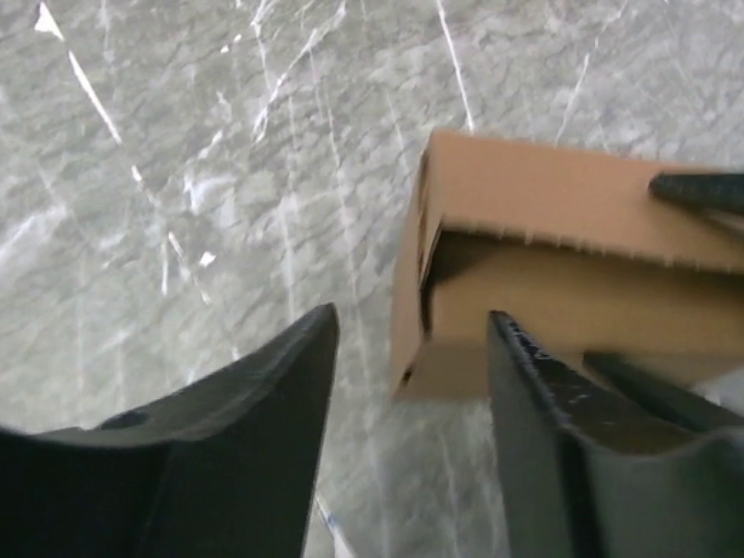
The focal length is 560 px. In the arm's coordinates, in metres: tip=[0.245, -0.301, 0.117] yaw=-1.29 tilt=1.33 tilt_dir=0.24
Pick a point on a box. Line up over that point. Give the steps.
Box: at (593, 266)
Where the gripper would land: (379, 398)
Error right in the picture ≈ 0.055 m
Error up in the picture ≈ 0.023 m
Picture right, in the arm's axes = (cos(yaw), sin(yaw)) = (cos(-1.29), sin(-1.29)) = (0.277, -0.961)
Picture up, in the arm's axes = (-sin(yaw), cos(yaw)) = (0.961, 0.277)
Move = error right · picture right + error up · picture up = 0.055 · (0.277, -0.961) + 0.023 · (0.961, 0.277) = (0.037, -0.046) m
Goal = tip + move = (0.245, -0.301) + (0.037, -0.046) = (0.282, -0.347) m
Distance to move = √(0.037² + (-0.046)²) = 0.059 m
Already lined up (within 0.02 m)? 0.059 ≥ 0.02, so no
